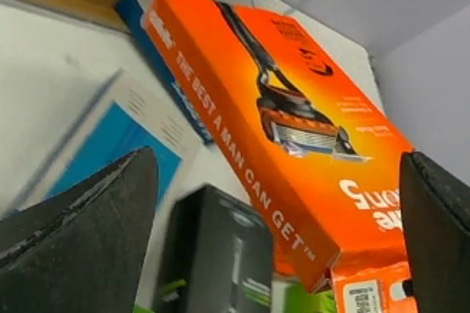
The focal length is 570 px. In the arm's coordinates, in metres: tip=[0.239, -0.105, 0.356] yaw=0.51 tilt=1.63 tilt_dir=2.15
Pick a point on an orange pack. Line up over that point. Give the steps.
Orange pack: at (313, 153)
Going straight down, the gripper lands: left of the picture
Offset right in the picture ≈ 0.055 m
Offset up in the picture ≈ 0.056 m
Picture right, in the arm's axes = (cos(yaw), sin(yaw)) = (cos(0.51), sin(0.51)) = (0.873, 0.488)
Picture up, in the arm's axes = (-sin(yaw), cos(yaw)) = (-0.488, 0.873)
Move = offset right * picture right + offset up * picture up = 0.055 * (0.873, 0.488) + 0.056 * (-0.488, 0.873) = (0.021, 0.076) m
Goal = tip + move = (0.239, -0.105) + (0.021, 0.076) = (0.260, -0.029) m
Distance to move = sqrt(0.021^2 + 0.076^2) = 0.079 m
Lined up to begin with (within 0.02 m)? 0.079 >= 0.02, so no
